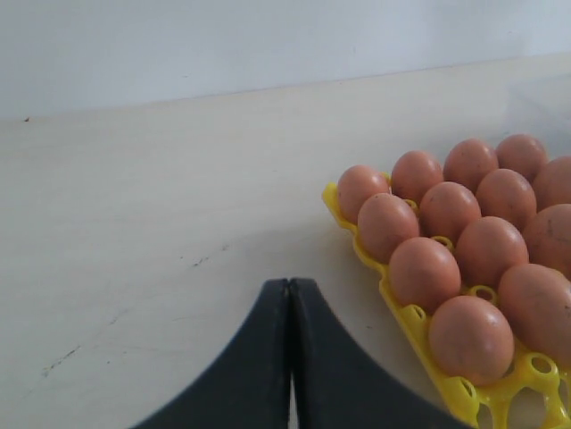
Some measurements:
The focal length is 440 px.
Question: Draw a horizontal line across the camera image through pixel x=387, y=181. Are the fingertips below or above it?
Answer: below

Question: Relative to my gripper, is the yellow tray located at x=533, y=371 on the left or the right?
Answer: right

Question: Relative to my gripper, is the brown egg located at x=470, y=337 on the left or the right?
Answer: right

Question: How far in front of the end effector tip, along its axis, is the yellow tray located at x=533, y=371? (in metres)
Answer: 0.078 m

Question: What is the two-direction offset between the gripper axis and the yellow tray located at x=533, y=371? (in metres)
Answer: 0.125 m to the right / 0.091 m down

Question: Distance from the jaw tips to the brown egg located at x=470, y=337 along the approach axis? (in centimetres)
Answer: 8.3 cm

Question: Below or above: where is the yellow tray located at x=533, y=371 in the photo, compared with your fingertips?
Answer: below

